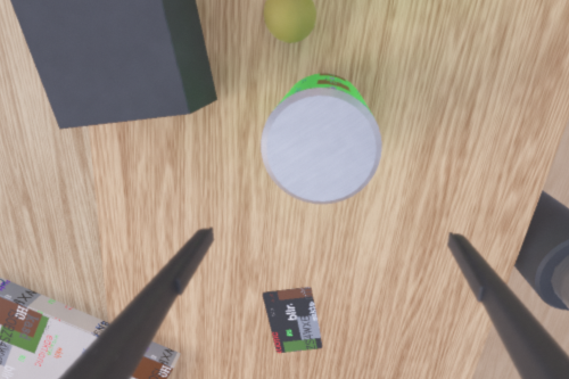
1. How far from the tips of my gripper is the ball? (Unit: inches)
8.1 in
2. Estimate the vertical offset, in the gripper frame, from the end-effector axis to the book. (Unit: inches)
9.8 in down
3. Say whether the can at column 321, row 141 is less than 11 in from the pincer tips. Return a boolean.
true
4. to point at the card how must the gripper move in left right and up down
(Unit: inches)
1.7 in to the left / 9.4 in down
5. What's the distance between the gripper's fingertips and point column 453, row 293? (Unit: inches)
13.2 in
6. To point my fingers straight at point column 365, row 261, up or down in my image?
down
